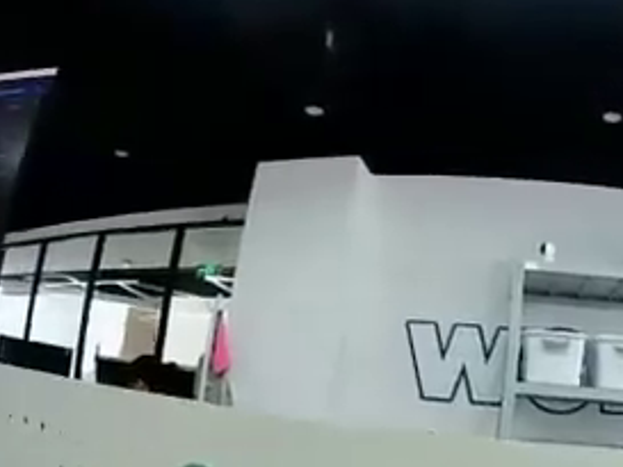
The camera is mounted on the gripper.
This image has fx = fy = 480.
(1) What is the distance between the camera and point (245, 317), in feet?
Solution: 9.6 feet
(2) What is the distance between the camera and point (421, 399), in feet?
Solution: 8.3 feet
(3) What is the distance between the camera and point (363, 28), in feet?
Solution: 7.1 feet
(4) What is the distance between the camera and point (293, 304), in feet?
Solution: 9.3 feet
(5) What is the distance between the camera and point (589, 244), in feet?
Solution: 8.2 feet
